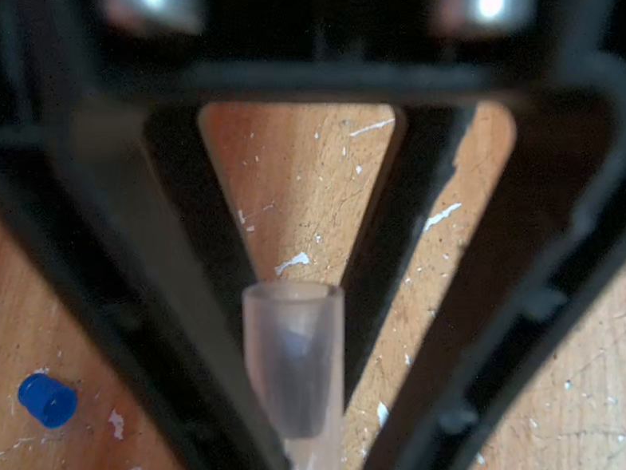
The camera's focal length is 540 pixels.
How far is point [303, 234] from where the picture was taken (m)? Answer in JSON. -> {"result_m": 0.228}
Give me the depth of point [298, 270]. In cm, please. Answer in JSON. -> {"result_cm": 22.1}
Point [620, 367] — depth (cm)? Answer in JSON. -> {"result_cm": 18.1}
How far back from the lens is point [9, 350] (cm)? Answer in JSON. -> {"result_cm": 23.5}
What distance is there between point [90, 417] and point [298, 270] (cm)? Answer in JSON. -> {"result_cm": 10.3}
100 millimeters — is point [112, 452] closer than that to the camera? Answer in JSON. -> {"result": false}
